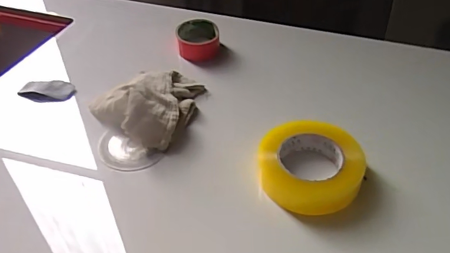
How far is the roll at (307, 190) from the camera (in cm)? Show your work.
Edges: (258, 166), (367, 166)
Actual size ≈ 13.5 cm
Size in the image = 367 - 258 = 109 px
Focal length ≈ 420 px
Depth = focal length * actual size / size in the image = 420 * 13.5 / 109 = 52.0 cm
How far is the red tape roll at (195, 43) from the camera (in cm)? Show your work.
Edges: (176, 37), (219, 37)
Actual size ≈ 7.9 cm
Size in the image = 219 - 176 = 43 px
Depth = focal length * actual size / size in the image = 420 * 7.9 / 43 = 77.2 cm
